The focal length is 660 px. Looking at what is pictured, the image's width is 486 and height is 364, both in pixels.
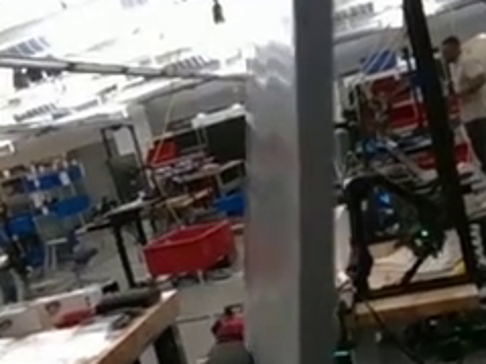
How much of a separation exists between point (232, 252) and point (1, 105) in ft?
7.55

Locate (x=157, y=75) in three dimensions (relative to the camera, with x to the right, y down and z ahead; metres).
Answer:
(-0.710, -0.854, 5.496)

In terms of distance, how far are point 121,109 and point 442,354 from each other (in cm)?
327.8

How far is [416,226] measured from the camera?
8.221 feet

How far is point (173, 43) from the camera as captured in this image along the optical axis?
5.47 metres

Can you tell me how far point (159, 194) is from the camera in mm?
5348

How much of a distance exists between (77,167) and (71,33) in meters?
1.07

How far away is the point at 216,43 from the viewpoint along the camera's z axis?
5.51 metres

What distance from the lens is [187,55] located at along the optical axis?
5.48 meters

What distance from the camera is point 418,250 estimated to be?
7.836 ft

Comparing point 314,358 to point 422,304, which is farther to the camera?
point 422,304

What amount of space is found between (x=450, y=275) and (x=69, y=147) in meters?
3.82

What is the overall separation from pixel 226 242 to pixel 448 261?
2.32m

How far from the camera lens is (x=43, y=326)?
1918 millimetres

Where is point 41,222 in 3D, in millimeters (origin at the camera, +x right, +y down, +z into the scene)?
(-1608, 325, 5158)

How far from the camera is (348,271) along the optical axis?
234.7cm

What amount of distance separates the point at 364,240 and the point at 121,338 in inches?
45.69

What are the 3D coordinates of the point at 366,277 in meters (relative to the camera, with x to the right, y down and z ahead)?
(0.427, 0.335, 2.298)

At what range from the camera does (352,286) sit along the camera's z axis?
2264mm
